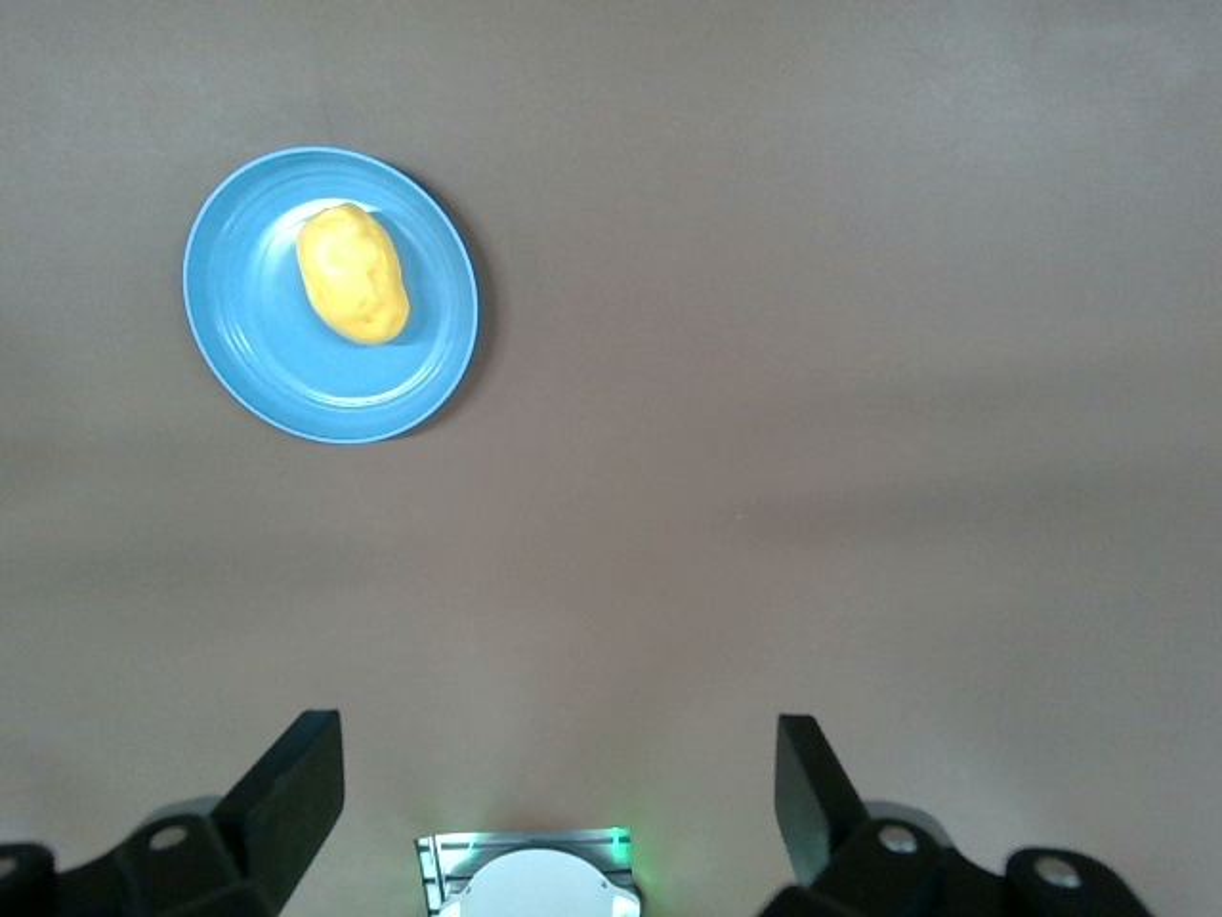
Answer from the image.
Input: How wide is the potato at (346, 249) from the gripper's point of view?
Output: Probably around 2.4 in.
